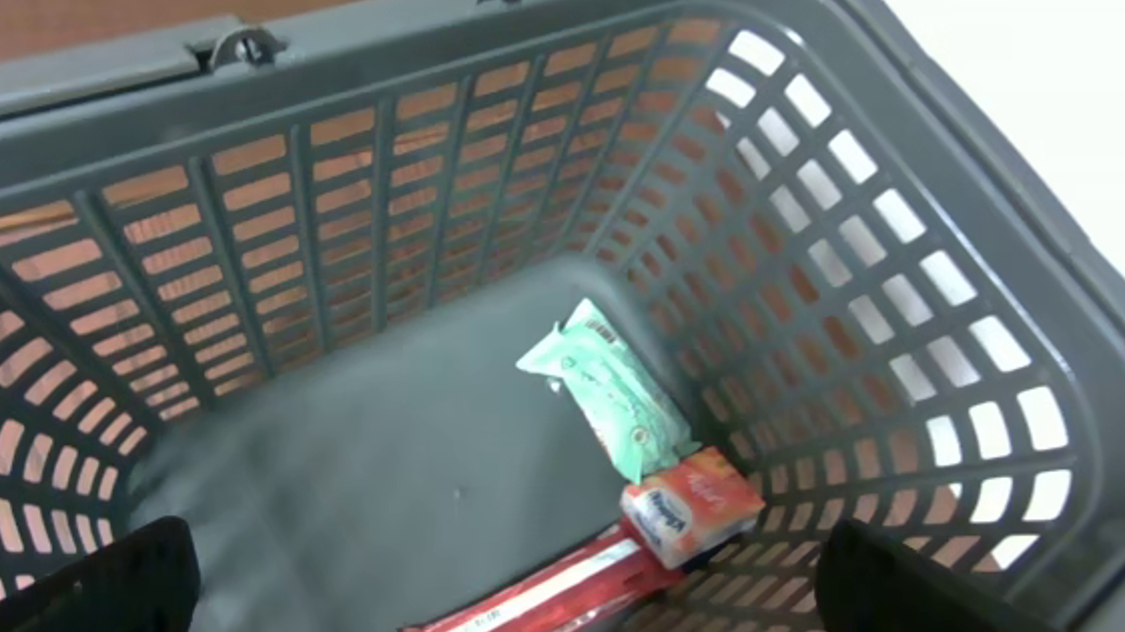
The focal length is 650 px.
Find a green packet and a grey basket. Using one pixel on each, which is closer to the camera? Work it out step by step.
Green packet: pixel (582, 354), depth ≈ 42.9 cm
Grey basket: pixel (670, 137), depth ≈ 36.3 cm
Depths: 36.3 < 42.9
Closer to the camera: grey basket
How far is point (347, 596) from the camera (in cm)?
37.1
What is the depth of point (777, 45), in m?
0.300
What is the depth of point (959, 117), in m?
0.263
